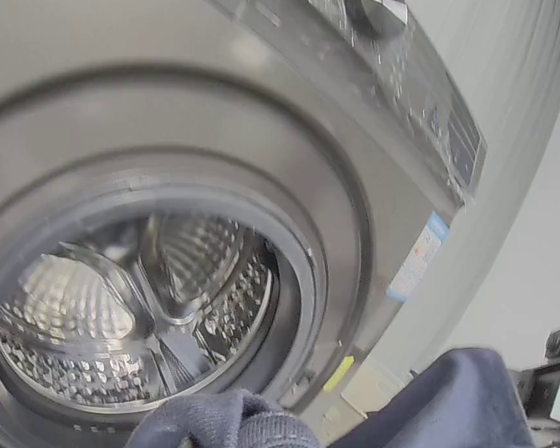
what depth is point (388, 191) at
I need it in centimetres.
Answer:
Around 32.5 cm.
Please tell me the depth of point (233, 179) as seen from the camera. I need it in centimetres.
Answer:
Around 23.7 cm.
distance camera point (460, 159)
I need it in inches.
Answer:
Around 14.6 in.
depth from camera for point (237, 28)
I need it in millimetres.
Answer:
Around 187 mm.
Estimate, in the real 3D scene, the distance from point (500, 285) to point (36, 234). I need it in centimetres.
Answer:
Around 260.0 cm.
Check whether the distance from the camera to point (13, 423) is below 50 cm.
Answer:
Yes.
